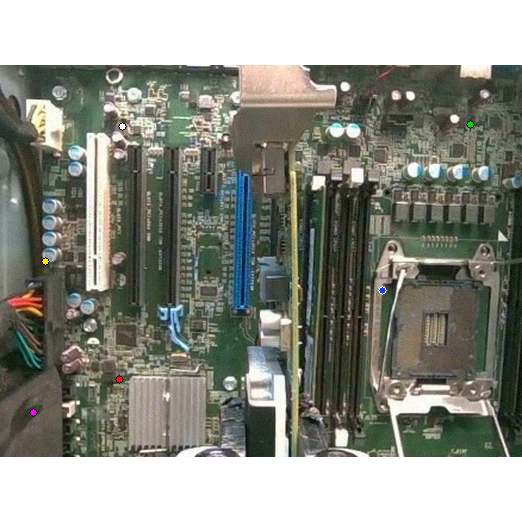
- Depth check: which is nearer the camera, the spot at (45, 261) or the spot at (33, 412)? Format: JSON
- {"estimate": "spot at (33, 412)"}
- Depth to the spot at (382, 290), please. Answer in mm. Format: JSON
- {"estimate_mm": 278}
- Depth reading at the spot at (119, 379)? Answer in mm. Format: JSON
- {"estimate_mm": 272}
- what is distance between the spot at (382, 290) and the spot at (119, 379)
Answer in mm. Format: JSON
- {"estimate_mm": 164}
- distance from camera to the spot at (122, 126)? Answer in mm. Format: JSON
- {"estimate_mm": 266}
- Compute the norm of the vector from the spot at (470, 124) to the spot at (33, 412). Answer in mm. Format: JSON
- {"estimate_mm": 281}
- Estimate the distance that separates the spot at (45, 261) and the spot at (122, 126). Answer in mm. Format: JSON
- {"estimate_mm": 87}
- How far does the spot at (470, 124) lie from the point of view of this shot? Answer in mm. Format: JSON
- {"estimate_mm": 278}
